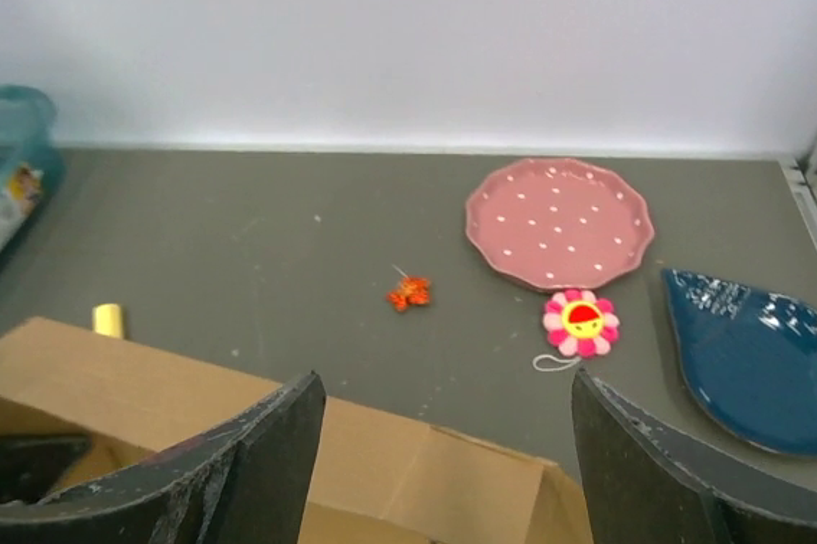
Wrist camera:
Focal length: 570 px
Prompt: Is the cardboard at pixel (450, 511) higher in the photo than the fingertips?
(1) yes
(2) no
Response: 2

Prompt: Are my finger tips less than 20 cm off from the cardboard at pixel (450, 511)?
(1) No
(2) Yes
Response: 2

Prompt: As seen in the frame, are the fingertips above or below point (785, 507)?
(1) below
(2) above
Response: 2

